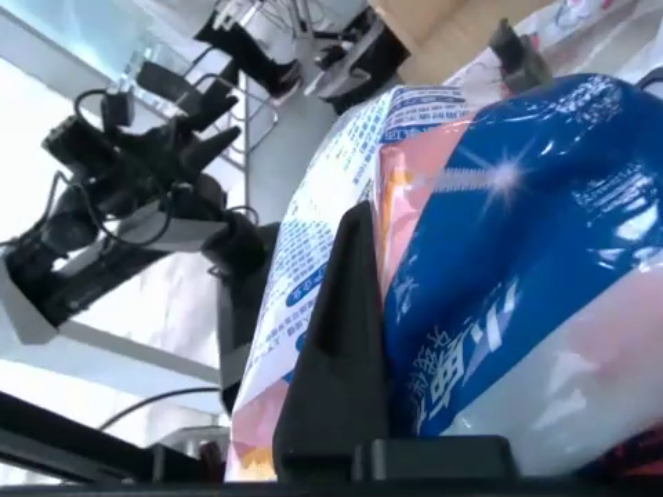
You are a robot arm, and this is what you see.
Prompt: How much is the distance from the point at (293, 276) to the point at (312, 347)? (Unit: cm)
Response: 5.4

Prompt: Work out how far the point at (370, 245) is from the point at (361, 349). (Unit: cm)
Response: 2.5

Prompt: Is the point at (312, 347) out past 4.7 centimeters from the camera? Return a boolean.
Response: True

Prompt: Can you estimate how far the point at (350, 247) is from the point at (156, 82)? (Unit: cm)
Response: 368.6

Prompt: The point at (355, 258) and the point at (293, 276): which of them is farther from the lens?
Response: point at (293, 276)

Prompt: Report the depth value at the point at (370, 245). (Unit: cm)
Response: 9.4

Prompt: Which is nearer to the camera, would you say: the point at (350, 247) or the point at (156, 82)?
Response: point at (350, 247)

